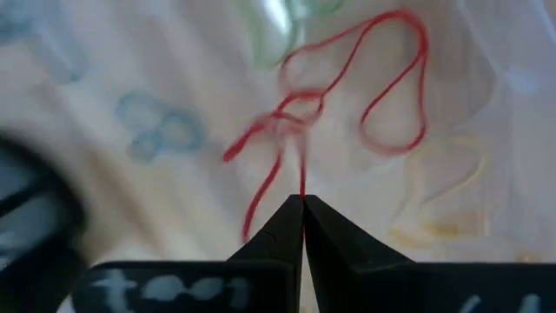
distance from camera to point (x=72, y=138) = 25.5 cm
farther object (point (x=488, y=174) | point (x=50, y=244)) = Point (x=50, y=244)
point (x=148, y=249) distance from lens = 32.0 cm
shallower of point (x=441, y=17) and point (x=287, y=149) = Point (x=441, y=17)
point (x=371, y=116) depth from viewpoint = 16.8 cm
